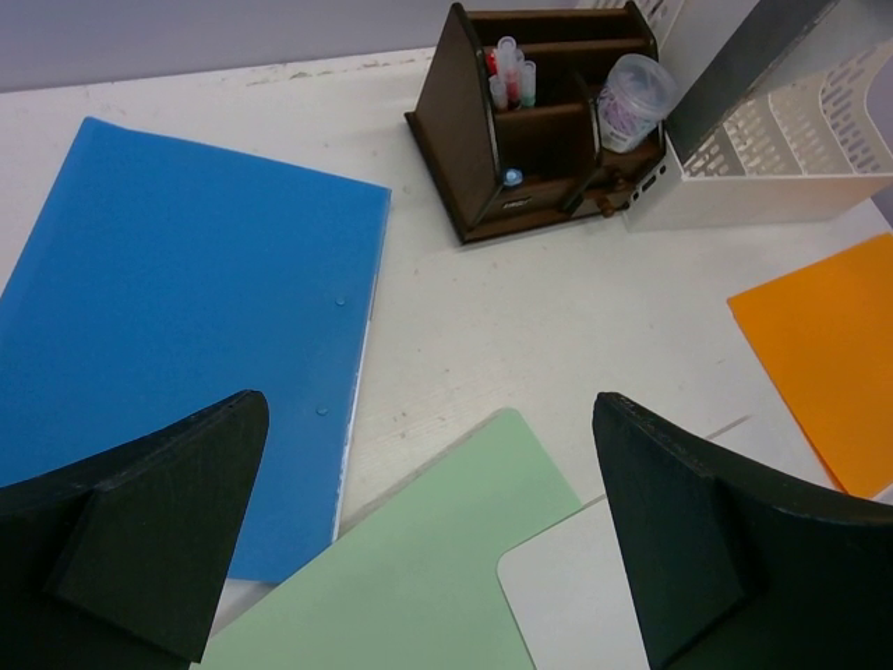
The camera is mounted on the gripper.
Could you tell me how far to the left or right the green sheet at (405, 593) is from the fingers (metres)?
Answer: 0.025 m left
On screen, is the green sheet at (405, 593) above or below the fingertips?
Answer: below
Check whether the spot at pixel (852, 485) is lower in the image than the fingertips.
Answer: yes
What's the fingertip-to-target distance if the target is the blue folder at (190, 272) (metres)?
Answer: 0.320 m
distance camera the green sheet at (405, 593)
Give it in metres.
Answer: 0.366 m
